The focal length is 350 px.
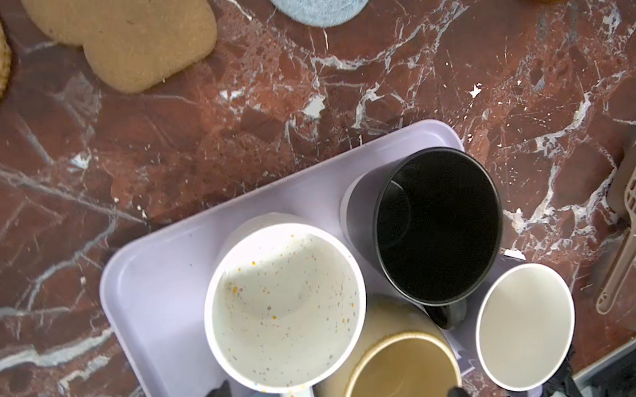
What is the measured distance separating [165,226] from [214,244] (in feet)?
0.12

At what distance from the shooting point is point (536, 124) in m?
0.34

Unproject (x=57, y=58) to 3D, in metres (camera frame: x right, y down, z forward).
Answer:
(-0.176, -0.089, 0.250)

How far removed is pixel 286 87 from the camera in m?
0.28

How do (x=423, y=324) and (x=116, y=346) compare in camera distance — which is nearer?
(x=423, y=324)

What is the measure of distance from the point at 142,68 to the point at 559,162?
15.35 inches

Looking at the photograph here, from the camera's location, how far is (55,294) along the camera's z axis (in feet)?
0.83

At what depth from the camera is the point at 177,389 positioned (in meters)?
0.27

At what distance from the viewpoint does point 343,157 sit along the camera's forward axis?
28.4 cm

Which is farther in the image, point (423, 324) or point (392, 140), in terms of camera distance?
point (392, 140)

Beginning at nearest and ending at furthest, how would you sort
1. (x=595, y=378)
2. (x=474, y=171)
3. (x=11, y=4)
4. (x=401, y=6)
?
1. (x=474, y=171)
2. (x=11, y=4)
3. (x=401, y=6)
4. (x=595, y=378)

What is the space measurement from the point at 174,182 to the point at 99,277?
0.270 feet

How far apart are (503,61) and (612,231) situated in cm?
22.2

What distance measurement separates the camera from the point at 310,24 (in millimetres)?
282

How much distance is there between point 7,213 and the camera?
246 millimetres

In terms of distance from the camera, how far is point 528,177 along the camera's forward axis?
341 mm

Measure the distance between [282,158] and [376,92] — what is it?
0.10 metres

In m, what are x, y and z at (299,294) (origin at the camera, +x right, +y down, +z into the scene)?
(-0.014, 0.074, 0.283)

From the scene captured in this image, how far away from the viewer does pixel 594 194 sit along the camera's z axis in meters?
0.36

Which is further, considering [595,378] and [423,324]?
[595,378]

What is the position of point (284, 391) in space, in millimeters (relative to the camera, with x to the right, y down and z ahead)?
(-18, 101, 193)

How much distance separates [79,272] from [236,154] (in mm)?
136

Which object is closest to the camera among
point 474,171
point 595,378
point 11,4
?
point 474,171
